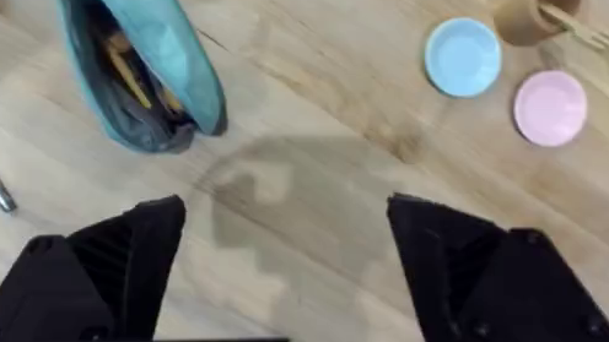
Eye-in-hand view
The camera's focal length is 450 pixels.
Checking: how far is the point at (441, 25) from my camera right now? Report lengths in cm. 45.7 centimeters
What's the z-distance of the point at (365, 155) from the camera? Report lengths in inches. 18.4 inches
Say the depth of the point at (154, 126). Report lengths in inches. 15.5 inches
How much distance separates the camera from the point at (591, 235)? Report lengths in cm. 50.7 centimeters
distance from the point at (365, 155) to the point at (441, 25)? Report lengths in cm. 14.9 centimeters
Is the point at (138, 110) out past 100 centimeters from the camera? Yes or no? No
